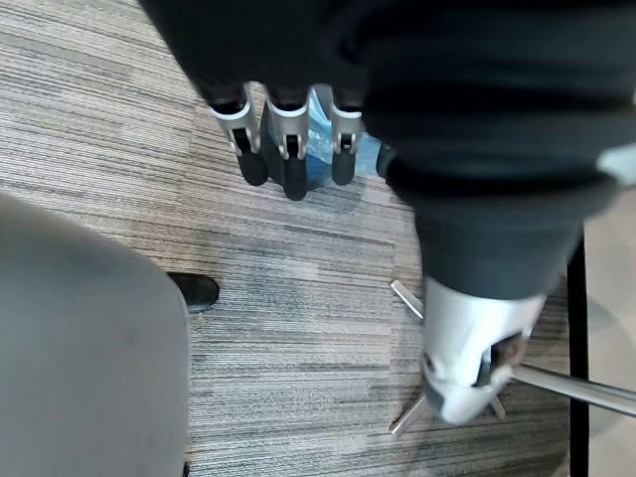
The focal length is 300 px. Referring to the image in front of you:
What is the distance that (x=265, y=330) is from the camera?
576 millimetres

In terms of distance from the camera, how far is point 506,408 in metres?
0.776

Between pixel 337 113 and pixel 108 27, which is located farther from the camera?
pixel 108 27

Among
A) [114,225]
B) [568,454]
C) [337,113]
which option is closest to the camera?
[337,113]

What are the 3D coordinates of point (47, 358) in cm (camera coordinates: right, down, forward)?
(-6.9, 2.7, 7.3)

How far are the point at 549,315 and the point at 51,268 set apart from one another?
1.070m

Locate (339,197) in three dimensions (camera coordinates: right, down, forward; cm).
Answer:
(2.6, -11.1, 66.7)

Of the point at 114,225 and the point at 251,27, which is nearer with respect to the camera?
the point at 251,27

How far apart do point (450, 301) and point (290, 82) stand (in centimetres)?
5.9

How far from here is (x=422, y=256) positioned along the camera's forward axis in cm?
7.0

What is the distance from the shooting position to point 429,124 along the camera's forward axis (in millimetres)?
50

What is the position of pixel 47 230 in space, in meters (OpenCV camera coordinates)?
(-0.078, -0.005, 0.083)

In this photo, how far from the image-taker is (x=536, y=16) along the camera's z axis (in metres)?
0.040

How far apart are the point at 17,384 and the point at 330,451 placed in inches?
25.82

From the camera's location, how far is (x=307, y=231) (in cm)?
63.0

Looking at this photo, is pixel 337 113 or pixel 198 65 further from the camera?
pixel 337 113

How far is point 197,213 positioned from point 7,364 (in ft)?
1.712

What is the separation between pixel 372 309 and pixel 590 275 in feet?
2.217

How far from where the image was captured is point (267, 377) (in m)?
0.568

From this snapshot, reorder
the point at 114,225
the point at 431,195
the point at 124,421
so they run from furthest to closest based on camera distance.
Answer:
the point at 114,225
the point at 124,421
the point at 431,195

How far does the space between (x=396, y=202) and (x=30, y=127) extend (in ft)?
2.269

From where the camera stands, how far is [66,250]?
85mm

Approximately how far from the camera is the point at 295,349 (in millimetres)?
593
